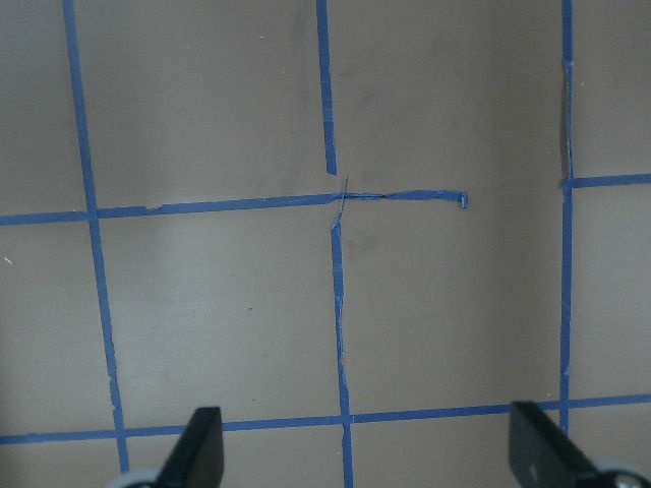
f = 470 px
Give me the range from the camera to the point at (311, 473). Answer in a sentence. The range from the camera to the point at (311, 473) is 20.5 in.
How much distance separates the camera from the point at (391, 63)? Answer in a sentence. From the lens, the point at (391, 63) is about 18.2 in away.
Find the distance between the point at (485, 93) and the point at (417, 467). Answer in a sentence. The 3D distance between the point at (485, 93) and the point at (417, 467) comes to 15.9 in.
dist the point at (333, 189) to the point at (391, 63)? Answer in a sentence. The distance of the point at (333, 189) from the point at (391, 63) is about 5.3 in.
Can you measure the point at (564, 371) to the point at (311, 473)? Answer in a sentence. The 3D distance between the point at (564, 371) and the point at (311, 473) comes to 11.6 in.
